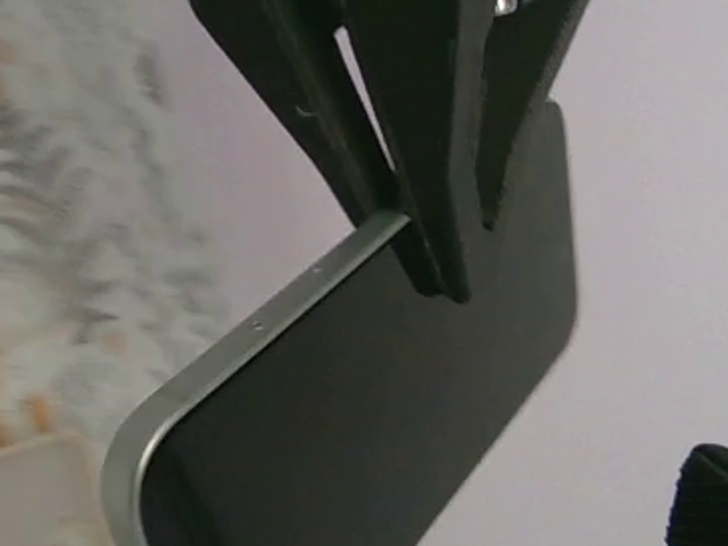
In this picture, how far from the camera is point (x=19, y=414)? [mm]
About 421 millimeters.
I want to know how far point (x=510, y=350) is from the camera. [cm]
About 21 centimeters.
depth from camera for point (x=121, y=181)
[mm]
About 555 millimeters.
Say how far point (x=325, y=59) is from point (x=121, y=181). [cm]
About 43 centimeters.
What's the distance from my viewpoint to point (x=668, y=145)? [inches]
About 21 inches.
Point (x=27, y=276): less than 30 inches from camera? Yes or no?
Yes.
